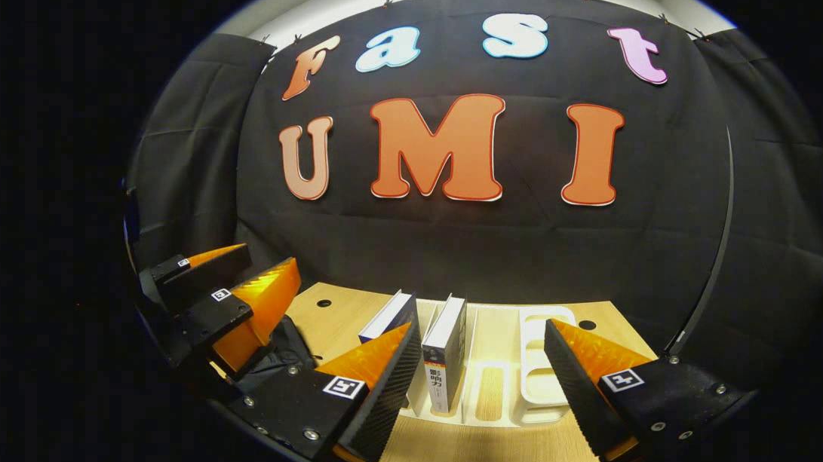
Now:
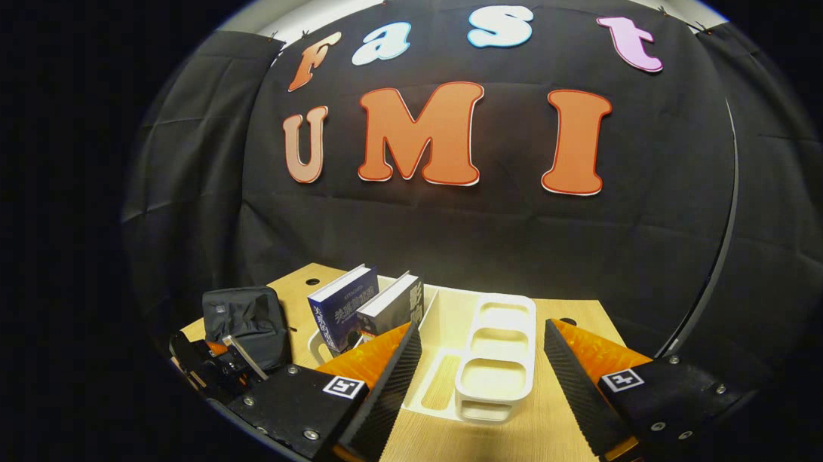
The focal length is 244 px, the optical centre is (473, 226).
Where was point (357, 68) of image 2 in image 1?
[362, 76]
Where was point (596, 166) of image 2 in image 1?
[610, 178]
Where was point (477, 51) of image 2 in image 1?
[493, 61]
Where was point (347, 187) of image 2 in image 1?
[357, 204]
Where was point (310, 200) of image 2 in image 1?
[315, 218]
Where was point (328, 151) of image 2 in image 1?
[334, 166]
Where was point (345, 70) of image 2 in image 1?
[348, 77]
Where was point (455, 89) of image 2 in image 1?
[475, 101]
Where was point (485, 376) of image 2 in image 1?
[550, 386]
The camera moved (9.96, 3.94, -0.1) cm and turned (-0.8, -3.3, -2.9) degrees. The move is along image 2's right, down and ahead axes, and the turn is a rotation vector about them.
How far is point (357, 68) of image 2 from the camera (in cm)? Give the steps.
In image 1: (362, 76)
Lens distortion: too large to triangulate
Depth ≈ 57.4 cm
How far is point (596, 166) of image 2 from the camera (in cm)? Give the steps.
In image 1: (610, 178)
Lens distortion: too large to triangulate
Depth ≈ 56.8 cm
